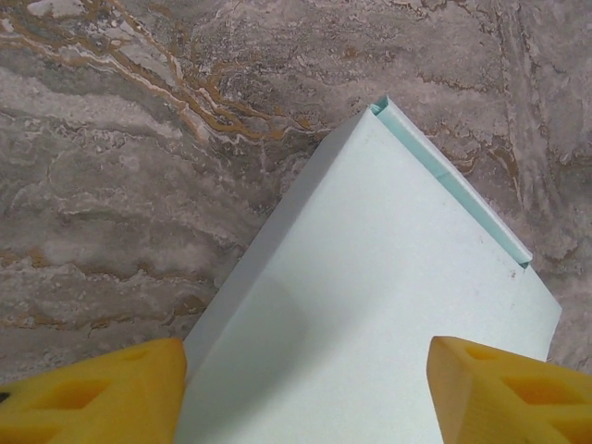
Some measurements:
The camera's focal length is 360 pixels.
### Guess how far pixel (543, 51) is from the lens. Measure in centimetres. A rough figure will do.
26 cm.

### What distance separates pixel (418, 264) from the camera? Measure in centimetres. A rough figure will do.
13 cm.

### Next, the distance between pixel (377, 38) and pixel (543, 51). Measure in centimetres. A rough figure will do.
15 cm.

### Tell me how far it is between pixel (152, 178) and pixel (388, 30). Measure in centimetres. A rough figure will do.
15 cm.

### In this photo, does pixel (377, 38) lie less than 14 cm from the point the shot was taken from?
Nope.

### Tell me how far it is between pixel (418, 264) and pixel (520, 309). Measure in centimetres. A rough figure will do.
6 cm.

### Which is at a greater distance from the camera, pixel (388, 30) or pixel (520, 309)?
Pixel (388, 30).

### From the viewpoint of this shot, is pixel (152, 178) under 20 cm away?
Yep.

